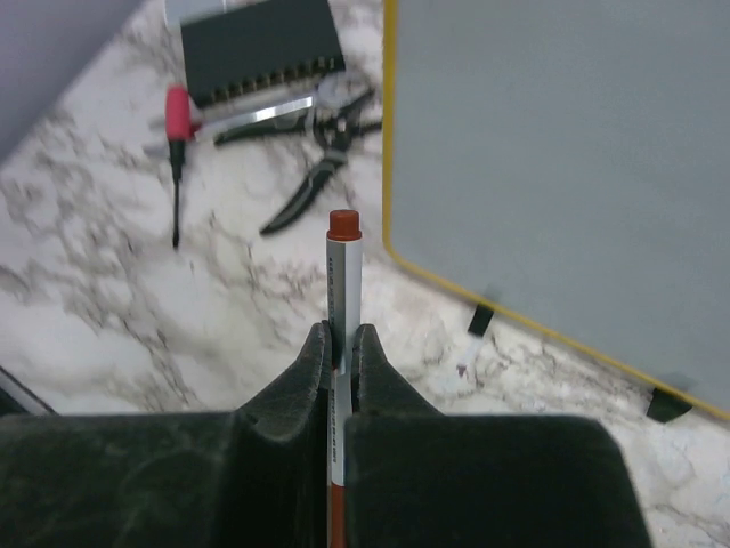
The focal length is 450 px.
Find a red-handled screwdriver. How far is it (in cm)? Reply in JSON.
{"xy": [178, 128], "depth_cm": 42.4}
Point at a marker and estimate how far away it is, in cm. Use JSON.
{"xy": [343, 236], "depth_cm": 12.8}
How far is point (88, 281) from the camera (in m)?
0.416
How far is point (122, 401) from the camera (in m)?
0.377
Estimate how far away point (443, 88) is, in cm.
20.5
